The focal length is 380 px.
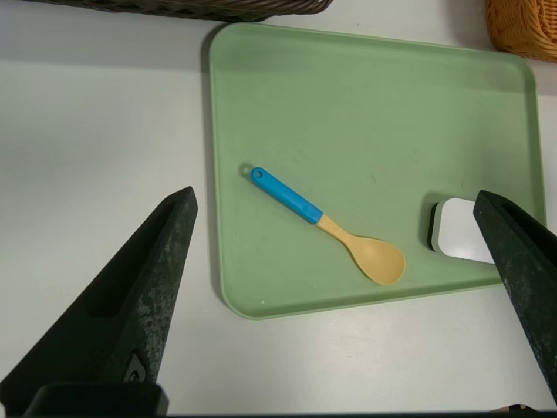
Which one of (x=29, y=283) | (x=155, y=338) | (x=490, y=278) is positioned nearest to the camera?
(x=155, y=338)

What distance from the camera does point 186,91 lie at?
34.5 centimetres

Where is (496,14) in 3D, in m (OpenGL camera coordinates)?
(0.249, 0.222, -0.411)

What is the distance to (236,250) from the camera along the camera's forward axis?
345 millimetres

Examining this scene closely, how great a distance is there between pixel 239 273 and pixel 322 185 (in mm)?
115

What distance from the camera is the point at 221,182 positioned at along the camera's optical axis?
0.35m

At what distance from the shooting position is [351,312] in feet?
1.21

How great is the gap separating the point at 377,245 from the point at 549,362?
0.30 m

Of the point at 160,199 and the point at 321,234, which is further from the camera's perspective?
the point at 321,234

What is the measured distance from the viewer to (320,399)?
35.6 cm

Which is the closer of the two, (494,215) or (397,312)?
(494,215)

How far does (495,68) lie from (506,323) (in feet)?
0.99

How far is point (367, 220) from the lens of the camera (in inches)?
14.89

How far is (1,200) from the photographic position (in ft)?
1.01

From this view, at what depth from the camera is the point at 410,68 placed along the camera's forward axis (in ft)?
1.32

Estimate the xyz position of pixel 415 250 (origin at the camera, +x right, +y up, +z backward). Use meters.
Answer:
(0.145, -0.044, -0.389)

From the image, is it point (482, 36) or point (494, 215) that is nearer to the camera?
point (494, 215)

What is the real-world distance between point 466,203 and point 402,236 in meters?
0.07

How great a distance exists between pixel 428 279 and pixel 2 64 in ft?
1.40

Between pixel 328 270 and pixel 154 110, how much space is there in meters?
0.21

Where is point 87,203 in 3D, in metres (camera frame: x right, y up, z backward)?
(-0.155, 0.004, -0.321)

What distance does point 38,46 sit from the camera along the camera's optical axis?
0.32 metres

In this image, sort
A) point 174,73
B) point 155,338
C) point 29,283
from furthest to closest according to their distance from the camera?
point 174,73
point 29,283
point 155,338
